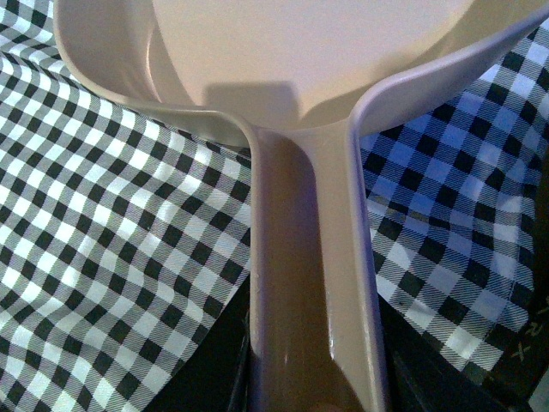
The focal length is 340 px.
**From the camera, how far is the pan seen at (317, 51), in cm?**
Depth: 16.7 centimeters.

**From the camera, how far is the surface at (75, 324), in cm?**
Depth: 19.3 centimeters.

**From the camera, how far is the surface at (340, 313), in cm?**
Depth: 7.9 centimeters.

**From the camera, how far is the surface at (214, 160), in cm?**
Depth: 19.9 centimeters.

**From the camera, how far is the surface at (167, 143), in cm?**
Depth: 21.0 centimeters.

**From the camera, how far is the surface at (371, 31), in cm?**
Depth: 16.2 centimeters.

